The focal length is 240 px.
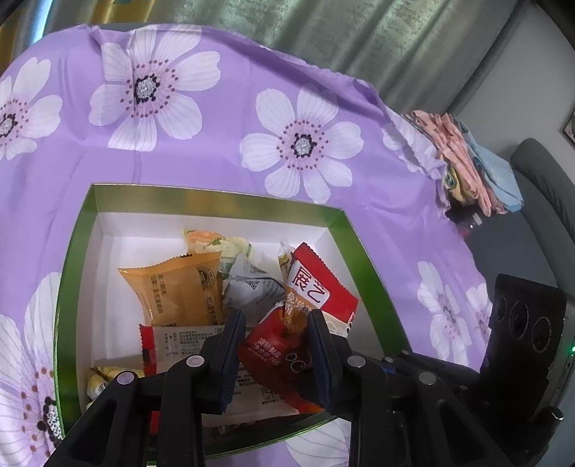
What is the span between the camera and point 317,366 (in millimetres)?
79

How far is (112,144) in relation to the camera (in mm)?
293

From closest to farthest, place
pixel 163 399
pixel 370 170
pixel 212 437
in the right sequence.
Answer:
pixel 163 399
pixel 212 437
pixel 370 170

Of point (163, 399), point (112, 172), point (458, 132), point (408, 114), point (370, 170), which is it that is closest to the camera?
point (163, 399)

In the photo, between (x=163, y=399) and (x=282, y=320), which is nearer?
(x=163, y=399)

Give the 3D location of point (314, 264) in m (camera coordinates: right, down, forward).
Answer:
(0.015, 0.017, 0.133)

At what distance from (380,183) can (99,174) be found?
50.0 centimetres

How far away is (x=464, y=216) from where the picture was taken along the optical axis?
2.055 ft

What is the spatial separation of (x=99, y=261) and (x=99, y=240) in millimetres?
21

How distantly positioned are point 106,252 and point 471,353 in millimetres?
639

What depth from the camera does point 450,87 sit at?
87.0cm

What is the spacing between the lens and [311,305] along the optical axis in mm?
126

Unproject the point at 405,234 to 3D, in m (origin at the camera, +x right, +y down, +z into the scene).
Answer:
(0.259, -0.002, 0.482)

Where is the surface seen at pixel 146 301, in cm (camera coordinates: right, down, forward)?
(-9.5, 4.4, 13.6)

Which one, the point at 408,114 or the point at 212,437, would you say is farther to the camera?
the point at 408,114

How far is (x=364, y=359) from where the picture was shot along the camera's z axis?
7.5 centimetres

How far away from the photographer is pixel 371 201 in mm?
467

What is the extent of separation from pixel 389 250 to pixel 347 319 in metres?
0.297

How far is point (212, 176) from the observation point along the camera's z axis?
1.096 ft

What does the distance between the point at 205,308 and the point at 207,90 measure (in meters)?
0.336

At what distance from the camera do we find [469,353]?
13.61 inches

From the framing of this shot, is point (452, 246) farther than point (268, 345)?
Yes

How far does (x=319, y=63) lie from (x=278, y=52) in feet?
1.846
